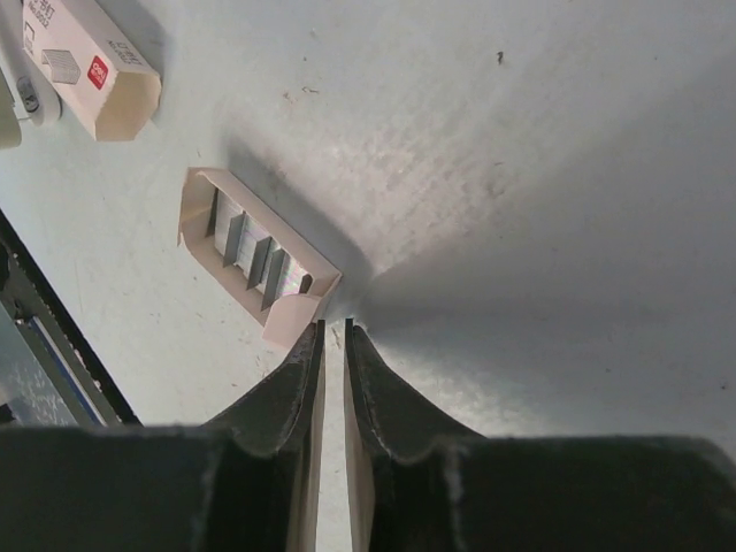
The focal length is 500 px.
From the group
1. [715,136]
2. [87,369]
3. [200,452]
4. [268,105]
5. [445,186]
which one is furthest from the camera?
[87,369]

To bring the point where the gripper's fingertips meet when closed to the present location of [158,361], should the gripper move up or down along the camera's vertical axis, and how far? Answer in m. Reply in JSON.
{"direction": "down", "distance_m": 0.032}

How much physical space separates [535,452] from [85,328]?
368 millimetres

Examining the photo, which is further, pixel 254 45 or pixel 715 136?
pixel 254 45

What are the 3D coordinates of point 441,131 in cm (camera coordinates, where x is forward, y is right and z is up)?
(11.1, 1.6, 3.2)

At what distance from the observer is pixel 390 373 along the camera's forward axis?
0.337 ft

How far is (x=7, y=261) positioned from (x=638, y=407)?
1.517 feet

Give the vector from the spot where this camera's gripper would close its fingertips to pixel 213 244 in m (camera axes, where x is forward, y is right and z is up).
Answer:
(0.024, -0.044, 0.028)

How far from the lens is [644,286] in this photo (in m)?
0.098

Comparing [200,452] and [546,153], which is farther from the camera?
[546,153]

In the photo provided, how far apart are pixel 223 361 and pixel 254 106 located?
0.403ft

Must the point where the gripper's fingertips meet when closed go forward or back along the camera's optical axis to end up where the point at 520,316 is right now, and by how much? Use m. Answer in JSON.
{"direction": "back", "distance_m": 0.032}

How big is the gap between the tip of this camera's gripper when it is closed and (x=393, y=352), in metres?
0.019

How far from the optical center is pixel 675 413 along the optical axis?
4.10 inches

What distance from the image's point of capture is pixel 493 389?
0.429 ft

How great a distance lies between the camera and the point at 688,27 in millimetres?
78

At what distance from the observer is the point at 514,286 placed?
115mm

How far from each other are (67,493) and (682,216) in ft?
0.320

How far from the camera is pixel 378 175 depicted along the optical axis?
12.6cm

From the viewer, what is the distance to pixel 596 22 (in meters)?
0.085

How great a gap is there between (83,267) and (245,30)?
0.715 feet

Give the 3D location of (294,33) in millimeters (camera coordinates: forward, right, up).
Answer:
(124, -19, 61)

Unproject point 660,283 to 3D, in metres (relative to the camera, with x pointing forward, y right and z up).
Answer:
(0.096, 0.055, -0.001)

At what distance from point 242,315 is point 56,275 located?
21.6 centimetres

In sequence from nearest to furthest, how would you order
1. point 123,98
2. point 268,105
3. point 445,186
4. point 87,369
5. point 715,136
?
point 715,136 → point 445,186 → point 268,105 → point 123,98 → point 87,369

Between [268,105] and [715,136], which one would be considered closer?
[715,136]

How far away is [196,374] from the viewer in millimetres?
246
